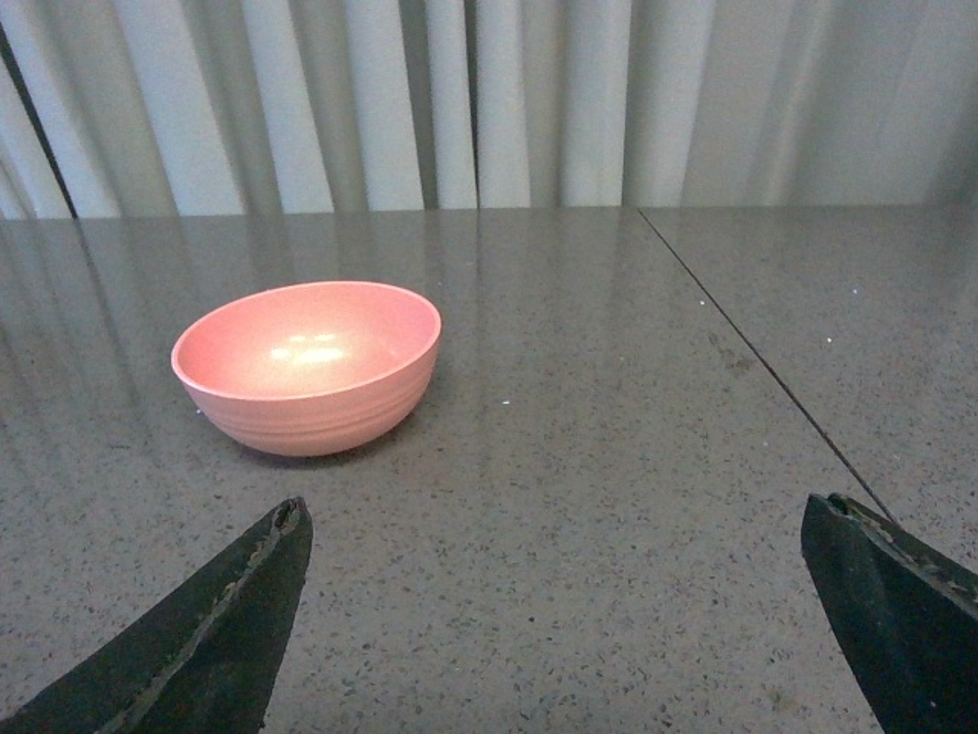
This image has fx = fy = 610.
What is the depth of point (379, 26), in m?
0.621
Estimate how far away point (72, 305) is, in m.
0.494
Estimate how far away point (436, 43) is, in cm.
63.5
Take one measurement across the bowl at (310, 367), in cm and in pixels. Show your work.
True size ≈ 12.0 cm
Edges: (173, 368), (433, 368)
Size in the image = 433 - 173 = 260 px
